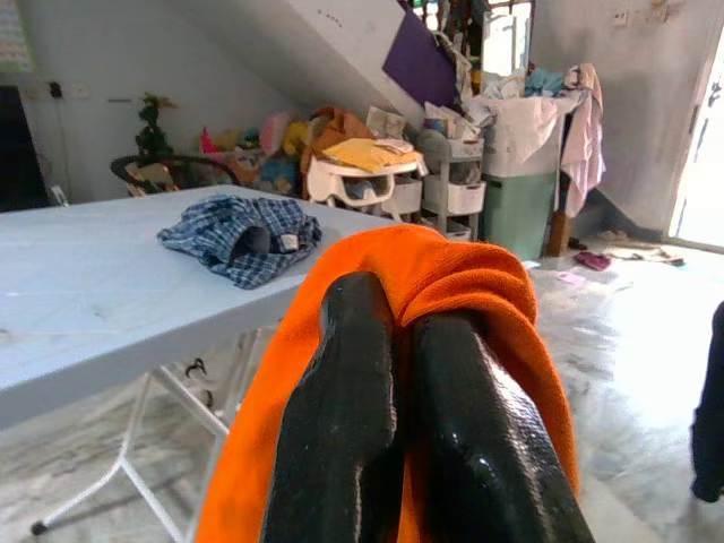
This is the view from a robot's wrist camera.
Looking at this photo, is the point at <207, 265> or the point at <431, 248> farther from where the picture was taken? -> The point at <207, 265>.
Which of these two is further from the camera: the point at <169, 248>, the point at <42, 517>? -> The point at <42, 517>.
Of the two, the point at <134, 352> and the point at <192, 301>, which is closest to the camera? -> The point at <134, 352>.
How distant is the point at <275, 372> from the point at <431, 248>? -> About 5.5 cm.
